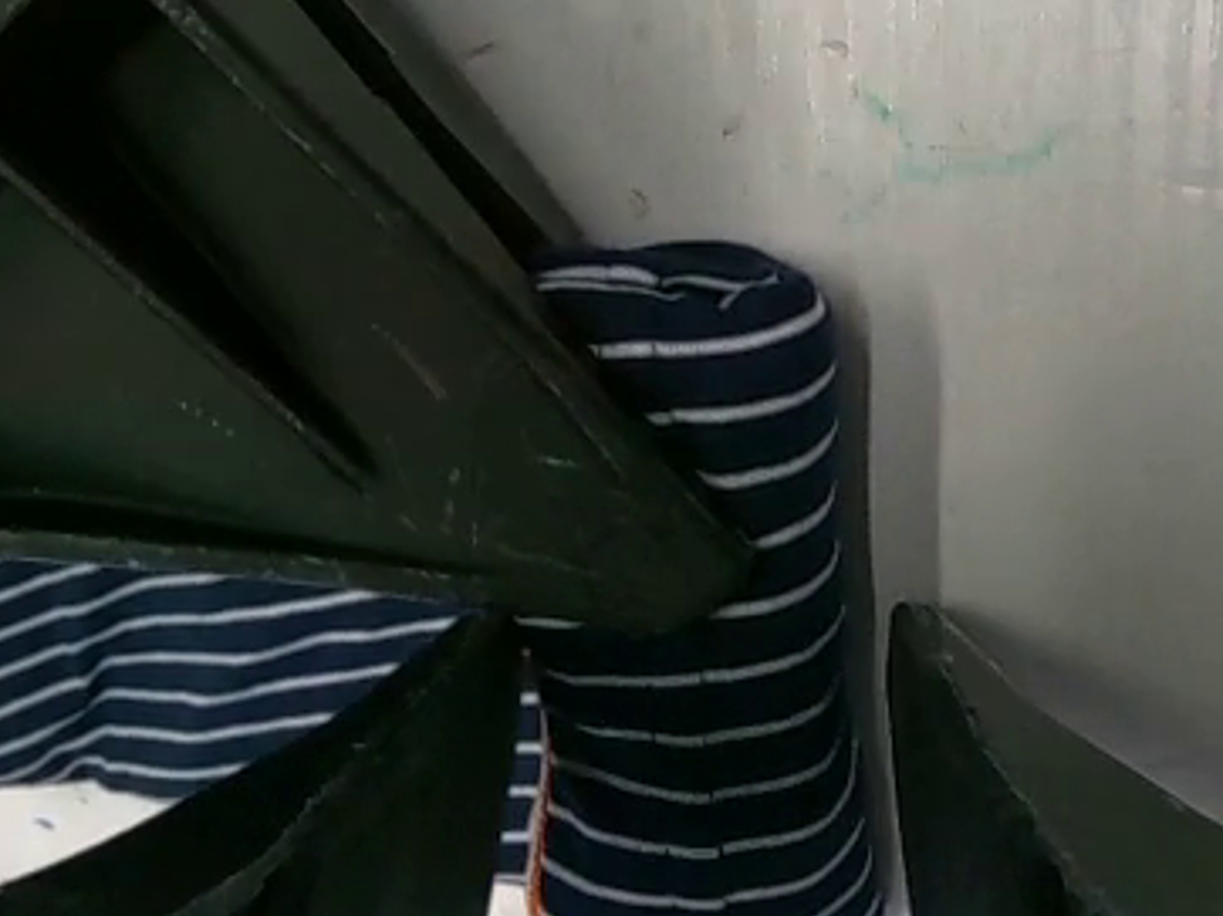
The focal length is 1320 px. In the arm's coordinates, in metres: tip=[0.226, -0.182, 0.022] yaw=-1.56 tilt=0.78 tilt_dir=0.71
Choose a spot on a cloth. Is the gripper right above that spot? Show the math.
Cloth: at (684, 829)
Where the gripper would land: (712, 627)
Offset right in the picture ≈ 0.004 m
Offset up in the picture ≈ -0.018 m
Picture right, in the arm's axes = (cos(yaw), sin(yaw)) = (cos(-1.56), sin(-1.56)) = (0.011, -1.000)
Picture up, in the arm's axes = (-sin(yaw), cos(yaw)) = (1.000, 0.011)
Move = offset right × picture right + offset up × picture up = 0.004 × (0.011, -1.000) + (-0.018) × (1.000, 0.011) = (-0.018, -0.004) m
Target = tip + move = (0.226, -0.182) + (-0.018, -0.004) = (0.208, -0.186) m
Distance to move = √((-0.018)² + (-0.004)²) = 0.018 m
Lined up (within 0.02 m)? 0.018 < 0.02, so yes
